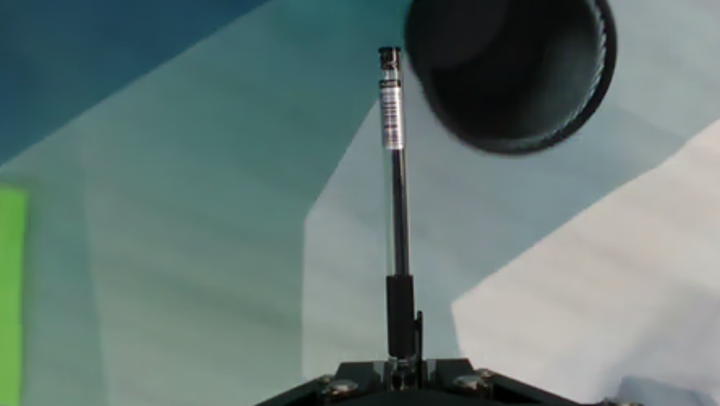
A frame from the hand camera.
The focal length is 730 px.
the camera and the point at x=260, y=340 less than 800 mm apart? Yes
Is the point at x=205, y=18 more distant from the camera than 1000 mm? No
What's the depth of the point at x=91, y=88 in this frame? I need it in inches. Approximately 16.3 in
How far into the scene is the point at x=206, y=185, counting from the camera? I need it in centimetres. Approximately 43.3 cm
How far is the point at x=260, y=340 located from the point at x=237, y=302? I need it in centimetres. Approximately 2.9 cm
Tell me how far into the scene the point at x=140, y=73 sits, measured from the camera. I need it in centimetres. Approximately 41.2 cm
